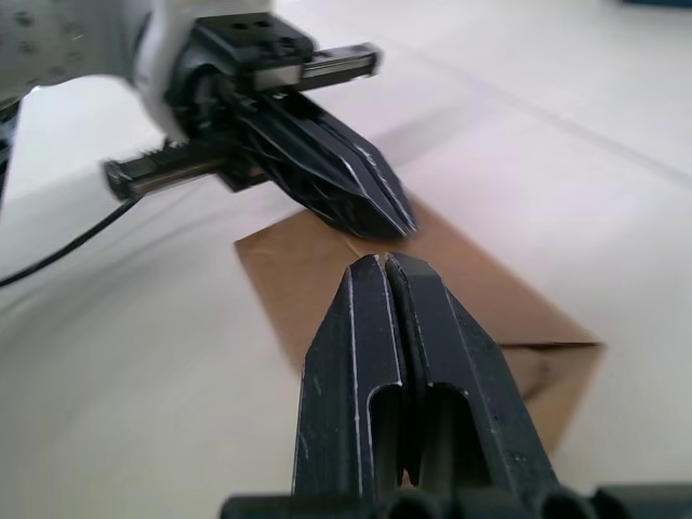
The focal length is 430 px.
Camera-to-point [106, 169] range? Give it in centimeters. No need to be exact. Don't use digits. fourteen centimetres
Camera-to-point [533, 337] range? Give it in centimeters. No need to be exact. Don't use digits. ten centimetres
Camera-to-point [549, 377] range? Give it in centimeters. No need to be exact. Don't use digits. ten centimetres
Camera-to-point [393, 334] range? Give it in centimeters. No need to be exact. Don't use digits. seven centimetres
Camera-to-point [369, 199] range? Give it in centimeters. No need to be exact. Don't use digits. thirteen centimetres
